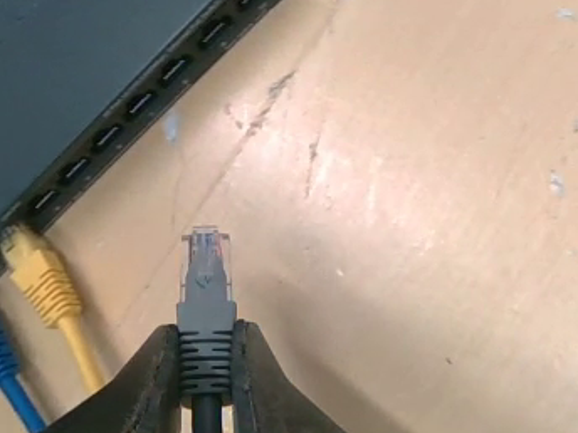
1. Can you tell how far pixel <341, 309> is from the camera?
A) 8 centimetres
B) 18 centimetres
B
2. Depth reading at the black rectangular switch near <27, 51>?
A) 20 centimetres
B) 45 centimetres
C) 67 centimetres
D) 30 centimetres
A
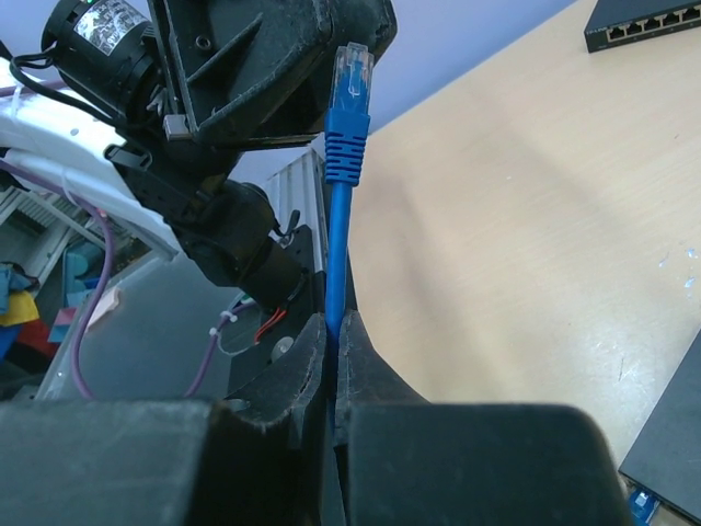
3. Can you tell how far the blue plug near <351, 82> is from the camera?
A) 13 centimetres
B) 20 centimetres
A
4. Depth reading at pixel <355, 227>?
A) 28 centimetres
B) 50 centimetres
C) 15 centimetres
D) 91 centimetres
B
